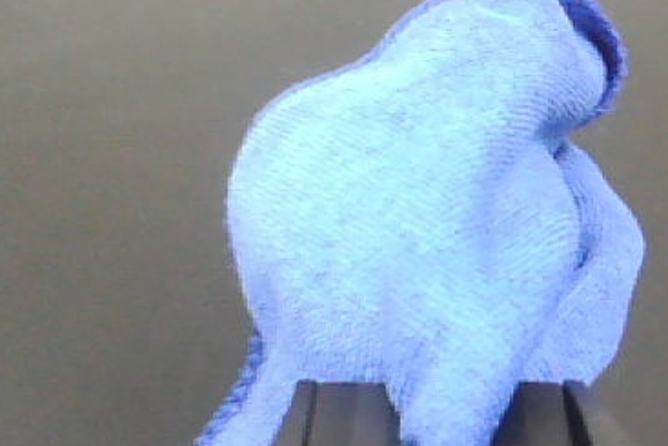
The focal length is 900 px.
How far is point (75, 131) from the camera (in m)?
0.454
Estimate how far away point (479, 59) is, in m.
0.150
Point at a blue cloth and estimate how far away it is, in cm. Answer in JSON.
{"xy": [434, 246], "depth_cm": 12.3}
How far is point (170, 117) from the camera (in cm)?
46.1
